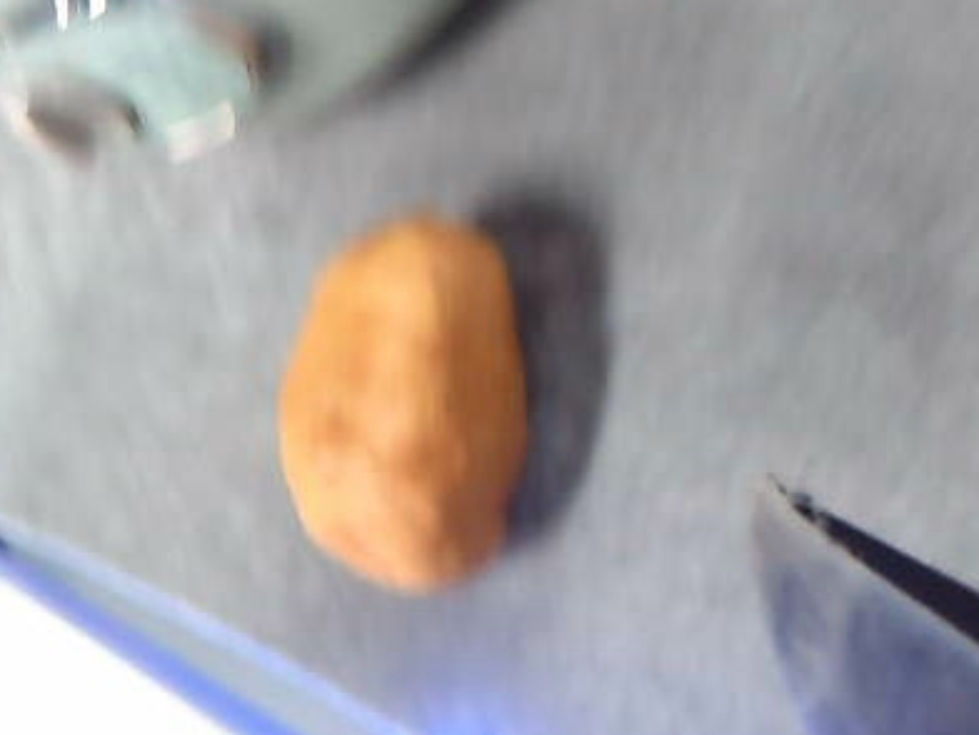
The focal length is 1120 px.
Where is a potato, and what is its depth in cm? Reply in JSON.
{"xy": [403, 403], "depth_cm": 26.7}
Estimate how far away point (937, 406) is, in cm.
23.7
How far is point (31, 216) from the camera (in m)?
0.478
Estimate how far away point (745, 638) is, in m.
0.095
